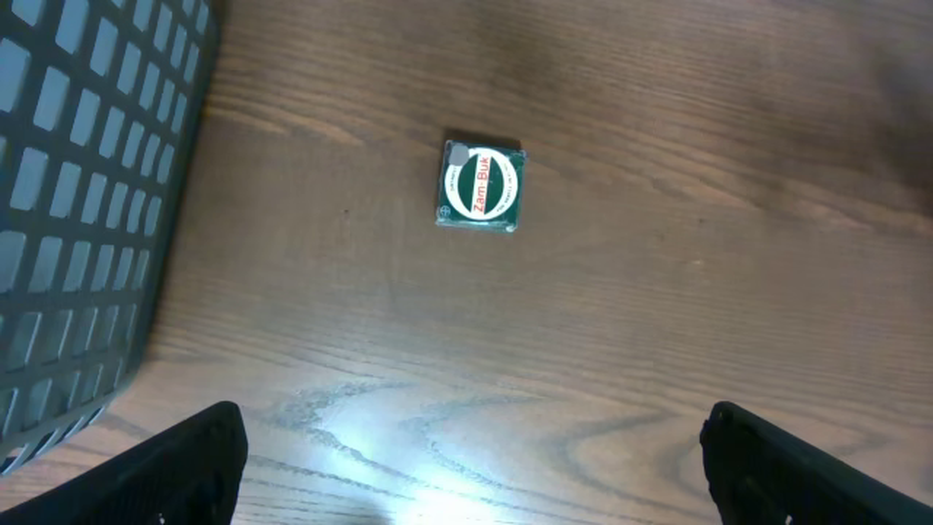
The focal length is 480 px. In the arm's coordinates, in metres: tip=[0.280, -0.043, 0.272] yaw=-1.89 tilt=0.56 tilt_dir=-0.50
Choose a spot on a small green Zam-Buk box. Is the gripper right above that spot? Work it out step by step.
Small green Zam-Buk box: at (484, 168)
Where the gripper would land: (428, 339)
Offset right in the image ~ 0.040 m
Offset up in the image ~ 0.132 m
Image right, in the arm's axes = (cos(yaw), sin(yaw)) = (cos(-1.89), sin(-1.89)) = (-0.314, -0.949)
Image up, in the arm's axes = (-sin(yaw), cos(yaw)) = (0.949, -0.314)
Move = offset right * image right + offset up * image up = 0.040 * (-0.314, -0.949) + 0.132 * (0.949, -0.314) = (0.113, -0.079) m
Target = tip + move = (0.280, -0.043) + (0.113, -0.079) = (0.393, -0.122) m
Length of the move = sqrt(0.113**2 + (-0.079)**2) = 0.138 m
Lined up (within 0.02 m)? 0.138 >= 0.02, so no
